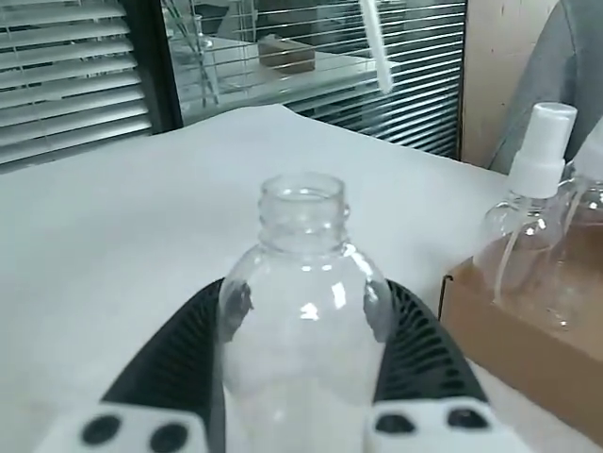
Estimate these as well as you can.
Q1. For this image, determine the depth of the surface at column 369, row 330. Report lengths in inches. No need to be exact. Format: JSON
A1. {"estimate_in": 4}

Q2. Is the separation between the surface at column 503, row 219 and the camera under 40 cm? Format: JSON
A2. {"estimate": true}

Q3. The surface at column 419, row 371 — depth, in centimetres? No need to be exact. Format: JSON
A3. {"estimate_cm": 9}

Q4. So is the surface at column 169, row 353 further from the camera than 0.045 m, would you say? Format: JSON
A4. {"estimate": true}

